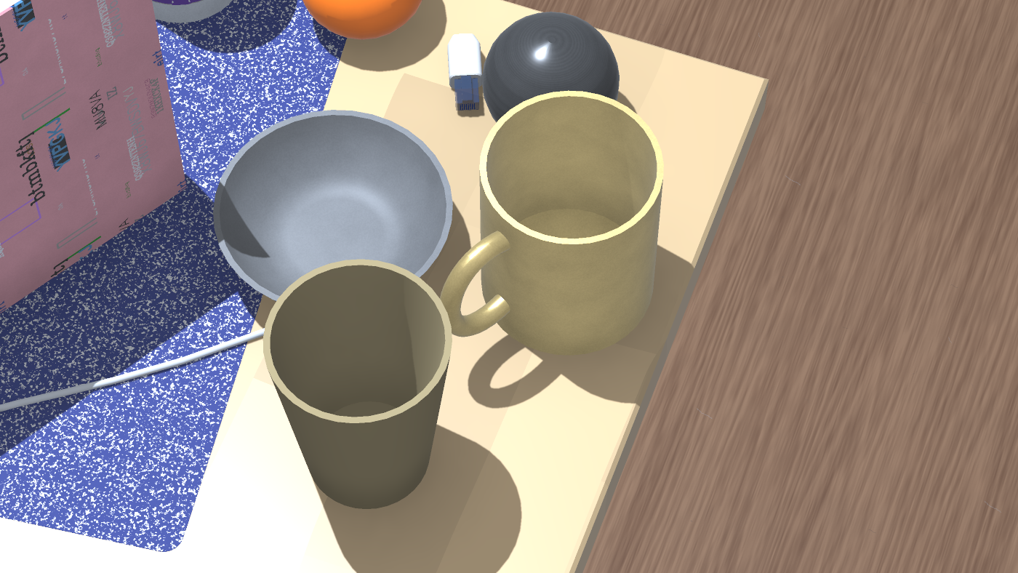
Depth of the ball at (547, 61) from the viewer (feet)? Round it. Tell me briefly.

Estimated at 4 ft.

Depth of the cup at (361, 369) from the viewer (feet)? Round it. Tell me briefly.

Estimated at 4 ft.

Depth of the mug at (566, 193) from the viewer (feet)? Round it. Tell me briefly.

Estimated at 4 ft.

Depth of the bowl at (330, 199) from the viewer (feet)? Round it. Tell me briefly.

Estimated at 4 ft.

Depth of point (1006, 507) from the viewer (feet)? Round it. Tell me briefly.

Estimated at 7 ft.

